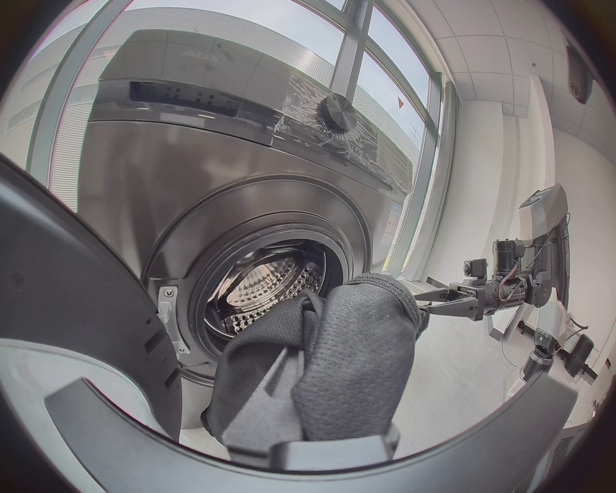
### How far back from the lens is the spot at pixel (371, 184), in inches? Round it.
Looks like 11 inches.

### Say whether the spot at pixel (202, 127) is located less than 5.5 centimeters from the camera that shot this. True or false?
False

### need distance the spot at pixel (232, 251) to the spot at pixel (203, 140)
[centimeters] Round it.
My estimate is 13 centimeters.

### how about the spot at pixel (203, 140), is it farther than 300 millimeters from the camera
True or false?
False

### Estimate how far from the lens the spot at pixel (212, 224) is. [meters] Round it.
0.17 meters.

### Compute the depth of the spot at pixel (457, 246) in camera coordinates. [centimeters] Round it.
169 centimeters from the camera.

